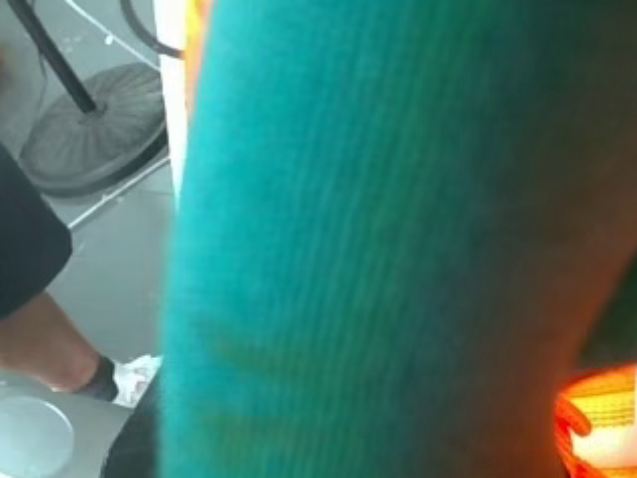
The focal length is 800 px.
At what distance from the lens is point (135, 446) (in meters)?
0.067

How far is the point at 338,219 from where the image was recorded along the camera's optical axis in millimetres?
52

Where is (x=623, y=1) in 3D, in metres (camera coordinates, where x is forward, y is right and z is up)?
(0.056, 0.021, 0.016)

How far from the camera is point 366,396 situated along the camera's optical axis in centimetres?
5.4

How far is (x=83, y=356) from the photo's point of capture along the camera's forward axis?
0.938 m

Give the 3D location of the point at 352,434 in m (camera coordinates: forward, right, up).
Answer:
(0.054, 0.002, -0.013)

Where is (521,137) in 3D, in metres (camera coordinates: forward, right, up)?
(0.055, 0.014, 0.007)

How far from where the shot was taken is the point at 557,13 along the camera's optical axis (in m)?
0.055

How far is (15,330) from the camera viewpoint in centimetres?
84.9

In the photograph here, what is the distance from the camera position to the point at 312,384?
54mm

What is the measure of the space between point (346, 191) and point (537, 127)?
0.015 m

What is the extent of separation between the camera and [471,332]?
0.055m

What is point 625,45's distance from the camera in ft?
0.188
